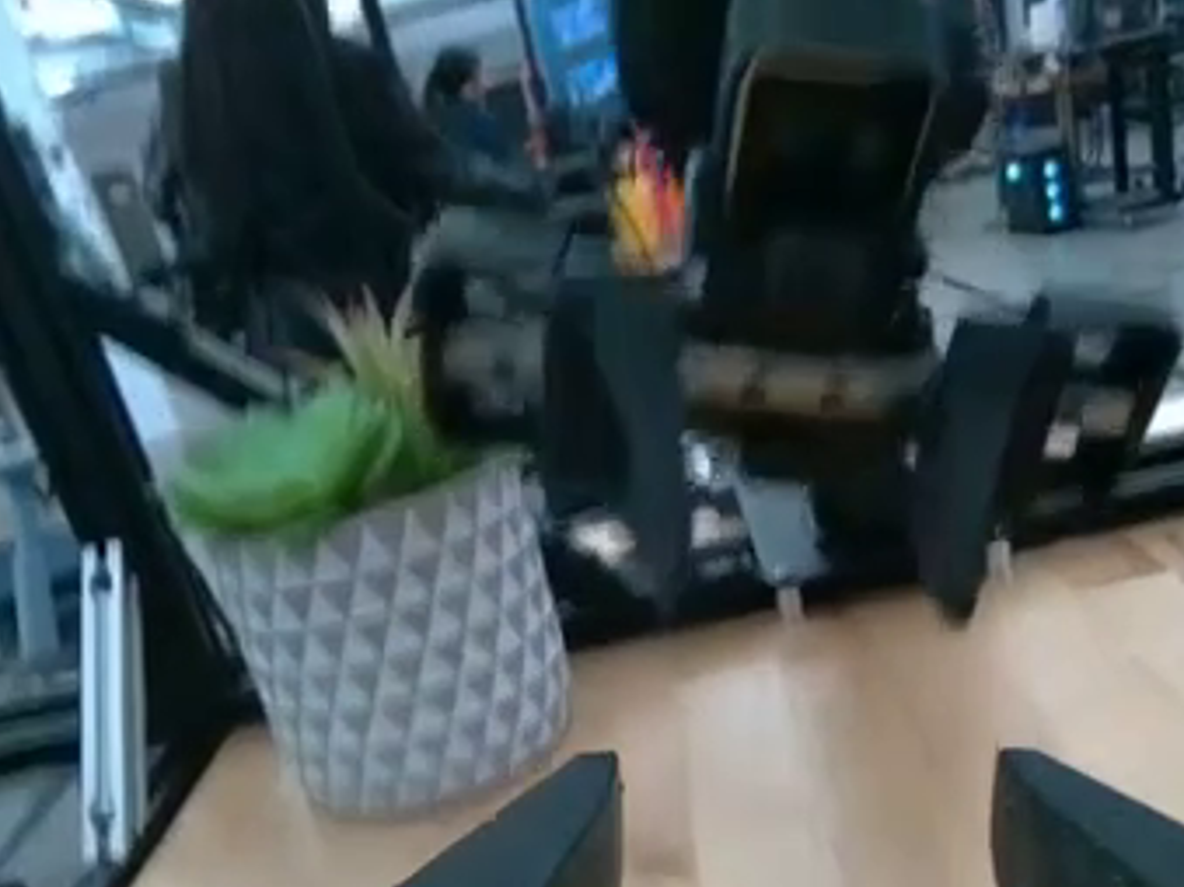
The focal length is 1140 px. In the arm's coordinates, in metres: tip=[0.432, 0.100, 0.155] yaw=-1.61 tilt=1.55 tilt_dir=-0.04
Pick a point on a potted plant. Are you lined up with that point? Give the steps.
Potted plant: pixel (357, 529)
Going straight down, the gripper lands: below the picture
Offset right in the picture: about -0.154 m
Offset up in the picture: about 0.305 m
Picture right, in the arm's axes = (cos(yaw), sin(yaw)) = (cos(-1.61), sin(-1.61)) = (-0.039, -0.999)
Picture up, in the arm's axes = (-sin(yaw), cos(yaw)) = (0.999, -0.039)
Move = offset right * picture right + offset up * picture up = -0.154 * (-0.039, -0.999) + 0.305 * (0.999, -0.039) = (0.311, 0.142) m
Target = tip + move = (0.432, 0.100) + (0.311, 0.142) = (0.743, 0.242) m
Distance to move = sqrt(0.311^2 + 0.142^2) = 0.342 m
Lined up (within 0.02 m)? 0.342 >= 0.02, so no
